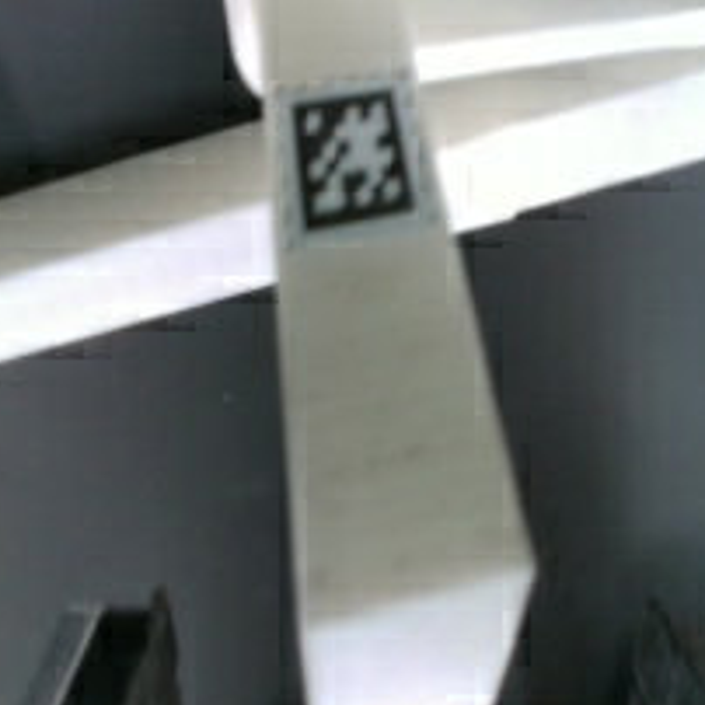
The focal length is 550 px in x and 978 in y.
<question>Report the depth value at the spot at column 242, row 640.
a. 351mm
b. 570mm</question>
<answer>a. 351mm</answer>
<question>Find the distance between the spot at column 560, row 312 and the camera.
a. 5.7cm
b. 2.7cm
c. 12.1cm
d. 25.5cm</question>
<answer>d. 25.5cm</answer>
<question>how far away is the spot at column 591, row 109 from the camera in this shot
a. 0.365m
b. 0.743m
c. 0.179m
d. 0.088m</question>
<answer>c. 0.179m</answer>
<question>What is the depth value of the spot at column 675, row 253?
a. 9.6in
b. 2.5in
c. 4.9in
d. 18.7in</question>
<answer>a. 9.6in</answer>
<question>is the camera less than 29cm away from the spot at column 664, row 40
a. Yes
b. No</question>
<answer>a. Yes</answer>
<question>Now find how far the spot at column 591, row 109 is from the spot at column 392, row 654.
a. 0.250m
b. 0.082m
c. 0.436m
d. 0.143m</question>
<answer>d. 0.143m</answer>
